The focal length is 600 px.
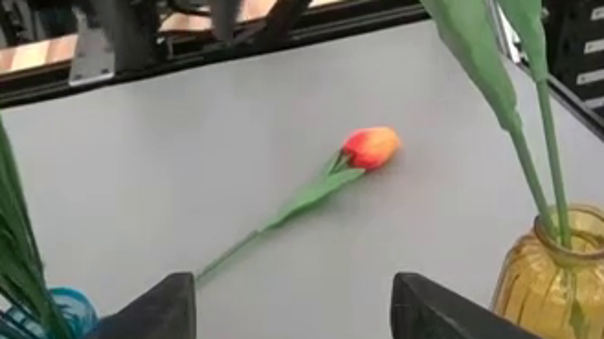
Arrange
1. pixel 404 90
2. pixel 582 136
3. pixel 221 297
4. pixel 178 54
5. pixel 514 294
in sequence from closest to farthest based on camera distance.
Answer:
1. pixel 514 294
2. pixel 221 297
3. pixel 582 136
4. pixel 404 90
5. pixel 178 54

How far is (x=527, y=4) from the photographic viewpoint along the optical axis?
0.828ft

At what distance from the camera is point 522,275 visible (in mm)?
297

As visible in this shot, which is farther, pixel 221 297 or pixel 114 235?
pixel 114 235

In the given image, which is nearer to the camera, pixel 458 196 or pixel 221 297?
pixel 221 297

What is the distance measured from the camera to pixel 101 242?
45.8 centimetres

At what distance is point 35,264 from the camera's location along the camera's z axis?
21.1 cm

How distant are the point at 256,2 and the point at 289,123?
0.247 metres

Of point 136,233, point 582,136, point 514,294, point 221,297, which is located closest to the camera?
point 514,294

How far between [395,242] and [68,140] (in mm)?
341

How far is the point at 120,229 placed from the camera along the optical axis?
1.536ft

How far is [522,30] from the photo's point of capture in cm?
25.9

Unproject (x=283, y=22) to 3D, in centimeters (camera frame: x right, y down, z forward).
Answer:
(-2.3, -16.3, 67.4)

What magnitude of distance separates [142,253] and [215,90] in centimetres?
23.4

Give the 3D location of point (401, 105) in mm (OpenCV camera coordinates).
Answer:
(90, -59, 571)

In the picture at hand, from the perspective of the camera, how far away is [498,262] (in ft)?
1.353

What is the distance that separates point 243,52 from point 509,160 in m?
0.317

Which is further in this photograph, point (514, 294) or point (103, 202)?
point (103, 202)

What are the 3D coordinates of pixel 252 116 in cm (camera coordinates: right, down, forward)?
(-5.0, -5.1, 57.9)

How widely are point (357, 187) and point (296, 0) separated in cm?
27.2

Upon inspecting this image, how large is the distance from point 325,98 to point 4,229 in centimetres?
42.8

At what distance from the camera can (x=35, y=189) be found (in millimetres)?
516

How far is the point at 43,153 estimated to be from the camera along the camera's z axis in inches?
22.13
